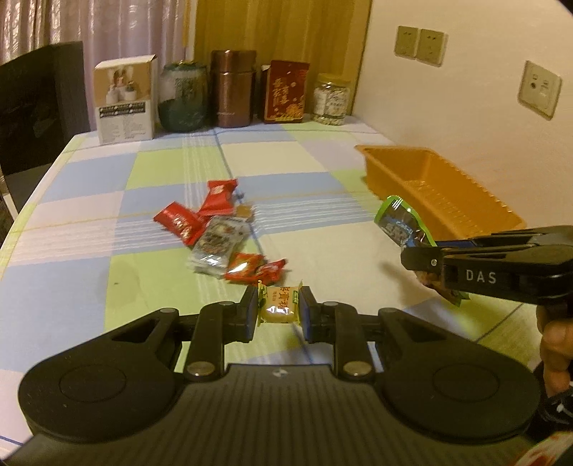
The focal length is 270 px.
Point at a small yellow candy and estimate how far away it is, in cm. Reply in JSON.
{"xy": [278, 307], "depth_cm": 14.1}
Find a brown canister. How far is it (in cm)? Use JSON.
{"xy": [233, 93], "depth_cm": 55.9}
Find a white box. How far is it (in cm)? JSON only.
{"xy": [125, 102], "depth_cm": 45.1}
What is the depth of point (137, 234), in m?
0.298
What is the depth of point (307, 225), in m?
0.345
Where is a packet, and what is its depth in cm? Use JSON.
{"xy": [399, 222], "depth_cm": 20.7}
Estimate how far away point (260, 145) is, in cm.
54.0
